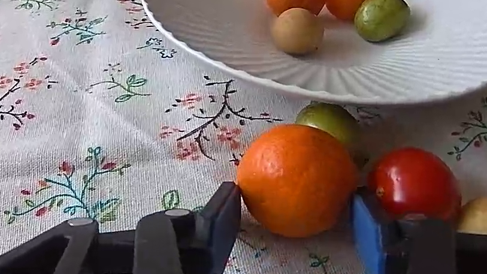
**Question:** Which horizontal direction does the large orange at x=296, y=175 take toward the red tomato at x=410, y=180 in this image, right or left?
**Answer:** right

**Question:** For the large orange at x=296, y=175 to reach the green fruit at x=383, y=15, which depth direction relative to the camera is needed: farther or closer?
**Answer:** farther

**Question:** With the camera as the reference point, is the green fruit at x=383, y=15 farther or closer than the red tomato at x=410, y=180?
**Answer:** farther

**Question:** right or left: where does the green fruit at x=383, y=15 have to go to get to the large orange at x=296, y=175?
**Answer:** left

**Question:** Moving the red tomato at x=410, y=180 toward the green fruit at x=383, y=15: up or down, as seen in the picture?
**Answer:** up

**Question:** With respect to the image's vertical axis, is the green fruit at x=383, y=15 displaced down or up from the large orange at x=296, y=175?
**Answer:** up

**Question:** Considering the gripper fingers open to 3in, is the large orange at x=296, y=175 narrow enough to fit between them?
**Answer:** Yes

